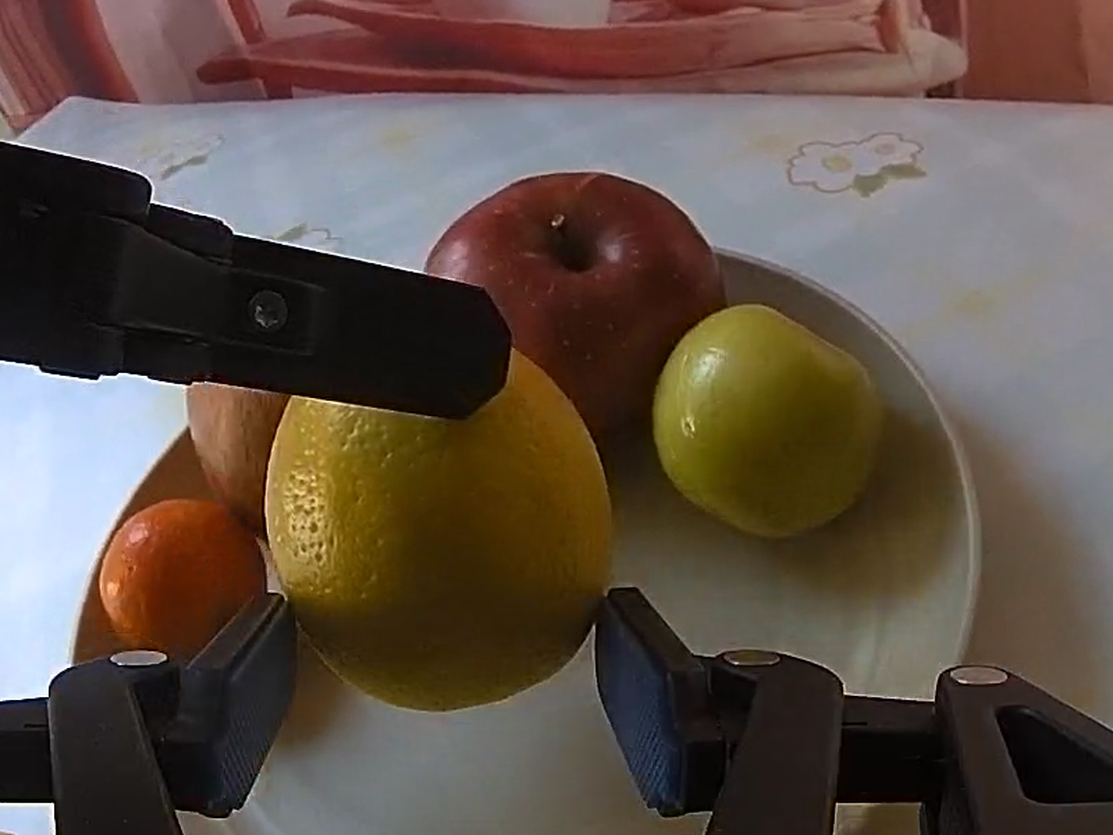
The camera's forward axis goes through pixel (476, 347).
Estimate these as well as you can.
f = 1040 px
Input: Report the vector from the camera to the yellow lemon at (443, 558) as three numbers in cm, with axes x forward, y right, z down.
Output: (12.8, -0.1, 2.4)
